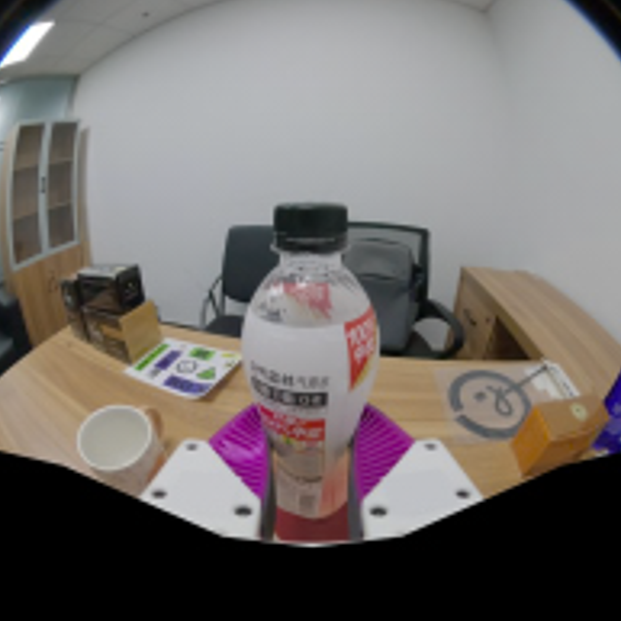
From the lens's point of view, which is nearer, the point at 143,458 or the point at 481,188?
the point at 143,458

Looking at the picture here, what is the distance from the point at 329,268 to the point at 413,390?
1.253 ft

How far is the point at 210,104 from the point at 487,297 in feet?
5.881

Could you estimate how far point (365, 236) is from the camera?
1165 mm

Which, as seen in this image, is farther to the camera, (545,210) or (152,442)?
(545,210)

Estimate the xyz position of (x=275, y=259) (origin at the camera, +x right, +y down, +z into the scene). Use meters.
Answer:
(-0.172, -0.249, 1.345)

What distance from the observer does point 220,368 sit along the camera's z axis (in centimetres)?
45.8

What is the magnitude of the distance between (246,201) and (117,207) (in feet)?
3.772

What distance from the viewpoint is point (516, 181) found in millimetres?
1151

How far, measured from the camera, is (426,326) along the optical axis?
1.634m

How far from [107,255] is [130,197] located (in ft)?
1.894

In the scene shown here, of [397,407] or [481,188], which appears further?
[481,188]

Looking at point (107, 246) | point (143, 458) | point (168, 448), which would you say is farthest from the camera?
point (107, 246)

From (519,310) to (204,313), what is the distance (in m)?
1.350

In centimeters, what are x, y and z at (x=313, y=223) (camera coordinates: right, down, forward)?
(0.1, -2.7, 8.5)

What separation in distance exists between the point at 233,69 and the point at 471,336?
76.10 inches

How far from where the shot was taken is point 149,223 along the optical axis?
1681 millimetres

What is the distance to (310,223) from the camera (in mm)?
85

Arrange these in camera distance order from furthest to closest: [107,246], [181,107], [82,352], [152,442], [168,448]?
[107,246]
[181,107]
[82,352]
[168,448]
[152,442]

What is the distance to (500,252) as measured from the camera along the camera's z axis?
1334 mm

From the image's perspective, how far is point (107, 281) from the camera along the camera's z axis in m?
0.378

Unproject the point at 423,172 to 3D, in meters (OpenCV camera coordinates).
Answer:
(0.596, -0.721, 1.270)

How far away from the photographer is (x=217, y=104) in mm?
1295
